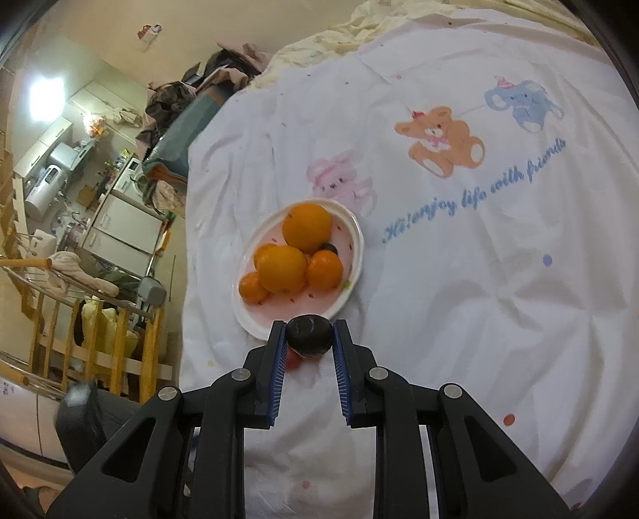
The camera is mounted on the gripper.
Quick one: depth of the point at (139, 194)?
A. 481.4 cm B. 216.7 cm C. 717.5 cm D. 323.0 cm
B. 216.7 cm
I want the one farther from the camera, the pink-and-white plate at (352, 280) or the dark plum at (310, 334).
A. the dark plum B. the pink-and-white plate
B. the pink-and-white plate
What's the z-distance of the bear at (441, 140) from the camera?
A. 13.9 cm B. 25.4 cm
B. 25.4 cm
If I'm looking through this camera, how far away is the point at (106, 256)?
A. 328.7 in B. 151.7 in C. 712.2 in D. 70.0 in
D. 70.0 in
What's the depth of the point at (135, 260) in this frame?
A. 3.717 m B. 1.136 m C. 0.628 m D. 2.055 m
D. 2.055 m
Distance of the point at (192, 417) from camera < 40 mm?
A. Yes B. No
B. No
